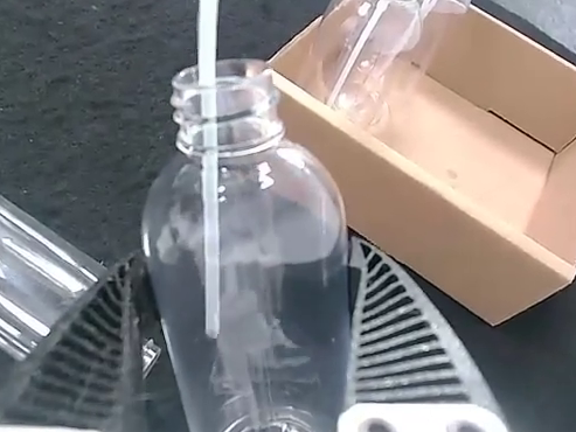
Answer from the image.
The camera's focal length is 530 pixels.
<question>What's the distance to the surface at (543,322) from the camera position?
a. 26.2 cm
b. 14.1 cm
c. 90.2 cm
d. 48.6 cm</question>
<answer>a. 26.2 cm</answer>
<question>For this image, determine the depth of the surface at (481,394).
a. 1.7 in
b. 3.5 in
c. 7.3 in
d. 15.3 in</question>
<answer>b. 3.5 in</answer>
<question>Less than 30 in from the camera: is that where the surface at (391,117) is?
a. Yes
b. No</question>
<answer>a. Yes</answer>
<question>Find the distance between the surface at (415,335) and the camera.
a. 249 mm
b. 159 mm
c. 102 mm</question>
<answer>c. 102 mm</answer>
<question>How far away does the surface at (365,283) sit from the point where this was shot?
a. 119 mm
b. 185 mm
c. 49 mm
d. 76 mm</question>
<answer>a. 119 mm</answer>
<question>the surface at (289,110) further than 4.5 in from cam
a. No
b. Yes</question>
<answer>b. Yes</answer>
